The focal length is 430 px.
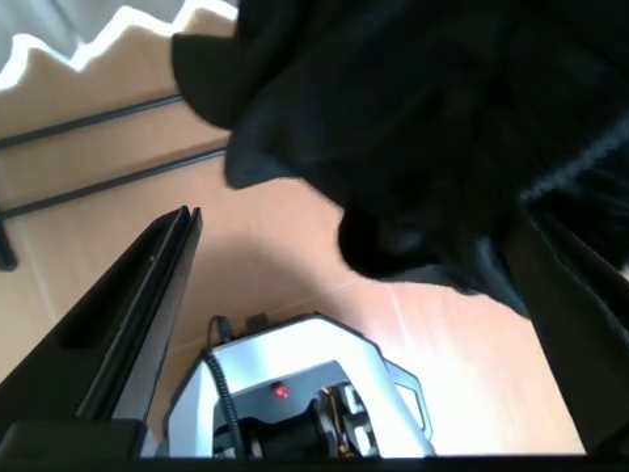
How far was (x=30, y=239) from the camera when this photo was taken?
3.315ft

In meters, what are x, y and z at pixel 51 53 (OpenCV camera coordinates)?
(-0.643, -0.448, 1.034)

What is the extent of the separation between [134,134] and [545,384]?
4.510 feet

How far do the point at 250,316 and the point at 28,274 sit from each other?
21.13 inches

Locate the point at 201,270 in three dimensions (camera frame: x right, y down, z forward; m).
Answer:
(-0.291, 0.089, 1.095)

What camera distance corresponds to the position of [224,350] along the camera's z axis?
83.8 cm

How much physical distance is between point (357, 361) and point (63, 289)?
715 mm

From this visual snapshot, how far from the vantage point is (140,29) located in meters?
1.10

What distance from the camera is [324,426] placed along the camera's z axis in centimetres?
92.7

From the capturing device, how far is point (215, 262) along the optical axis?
3.616 feet

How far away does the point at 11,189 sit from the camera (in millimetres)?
1006

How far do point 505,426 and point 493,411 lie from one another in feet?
0.20

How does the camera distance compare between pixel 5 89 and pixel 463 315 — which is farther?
pixel 463 315

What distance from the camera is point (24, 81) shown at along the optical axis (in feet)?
3.37

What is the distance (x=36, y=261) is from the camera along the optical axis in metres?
1.01

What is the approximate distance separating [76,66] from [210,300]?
67.5 cm

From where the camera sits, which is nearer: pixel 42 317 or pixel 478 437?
pixel 42 317

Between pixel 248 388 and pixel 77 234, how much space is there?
57.3 cm

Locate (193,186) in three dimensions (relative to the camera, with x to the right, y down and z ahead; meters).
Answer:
(-0.314, -0.128, 1.104)

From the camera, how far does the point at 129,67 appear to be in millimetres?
1087
